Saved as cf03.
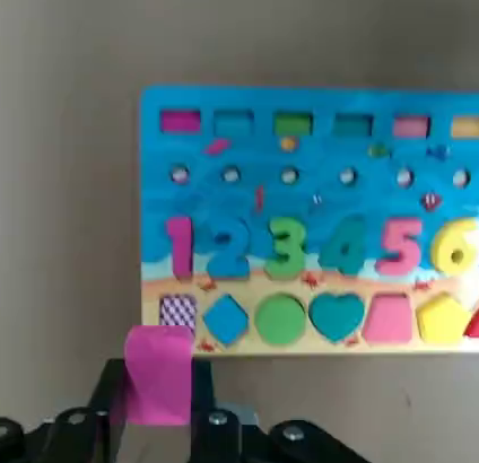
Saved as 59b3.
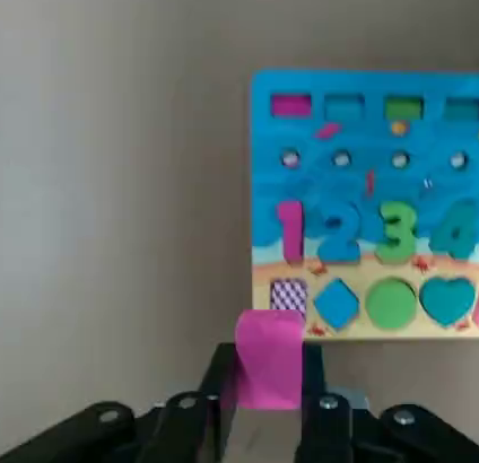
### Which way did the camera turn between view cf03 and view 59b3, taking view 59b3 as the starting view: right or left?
right

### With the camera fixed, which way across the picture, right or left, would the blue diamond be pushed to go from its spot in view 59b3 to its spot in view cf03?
left

